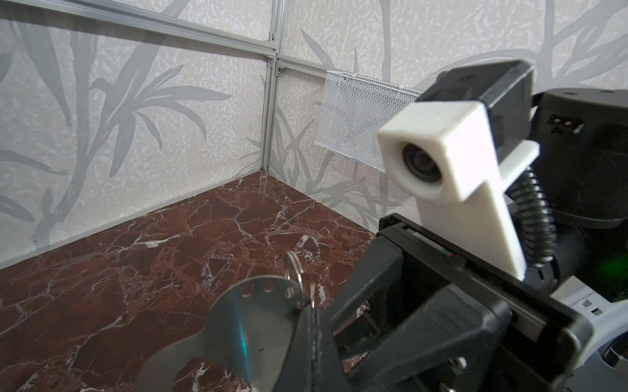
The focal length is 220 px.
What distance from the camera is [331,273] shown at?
511mm

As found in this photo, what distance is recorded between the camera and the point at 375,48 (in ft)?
1.893

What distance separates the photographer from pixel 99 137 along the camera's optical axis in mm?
447

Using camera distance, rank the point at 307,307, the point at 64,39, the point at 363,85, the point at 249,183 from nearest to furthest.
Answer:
the point at 307,307 < the point at 64,39 < the point at 363,85 < the point at 249,183

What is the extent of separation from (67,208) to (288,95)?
620 millimetres

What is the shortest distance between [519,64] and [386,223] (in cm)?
10.5

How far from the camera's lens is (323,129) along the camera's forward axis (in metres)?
0.667

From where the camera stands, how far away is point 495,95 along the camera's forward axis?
0.068 metres

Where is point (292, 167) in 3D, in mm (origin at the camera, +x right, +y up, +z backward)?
(-78, 98, -847)

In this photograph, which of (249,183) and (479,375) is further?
(249,183)

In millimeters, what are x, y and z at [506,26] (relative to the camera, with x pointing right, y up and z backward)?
(391, 319, -444)

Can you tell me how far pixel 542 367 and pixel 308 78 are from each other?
0.740m

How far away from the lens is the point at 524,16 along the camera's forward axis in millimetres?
427

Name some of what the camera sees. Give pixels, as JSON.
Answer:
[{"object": "keyring", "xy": [244, 326]}]

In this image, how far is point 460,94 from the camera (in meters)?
0.076

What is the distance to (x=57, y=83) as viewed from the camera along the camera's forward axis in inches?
14.76

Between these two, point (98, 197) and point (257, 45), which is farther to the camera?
point (257, 45)

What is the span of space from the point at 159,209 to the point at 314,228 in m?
0.406
